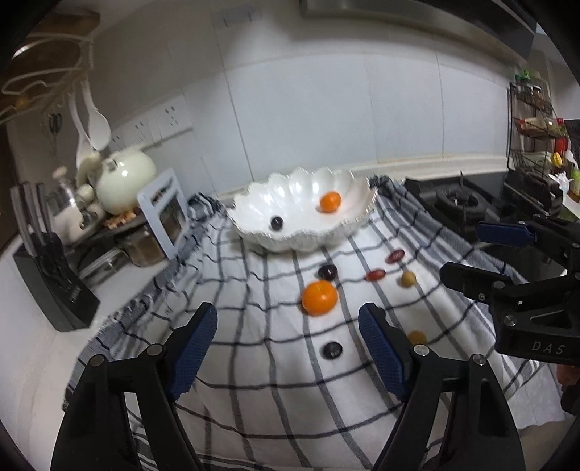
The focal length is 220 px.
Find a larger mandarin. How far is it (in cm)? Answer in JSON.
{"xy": [319, 297], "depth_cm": 26.1}
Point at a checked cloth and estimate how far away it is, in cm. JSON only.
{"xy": [253, 398], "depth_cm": 19.7}
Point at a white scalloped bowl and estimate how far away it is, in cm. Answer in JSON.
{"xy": [290, 242], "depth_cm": 32.6}
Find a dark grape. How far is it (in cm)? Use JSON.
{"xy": [277, 222], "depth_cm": 42.8}
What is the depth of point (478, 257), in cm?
24.1
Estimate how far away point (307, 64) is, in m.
0.387
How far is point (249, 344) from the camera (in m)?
0.257
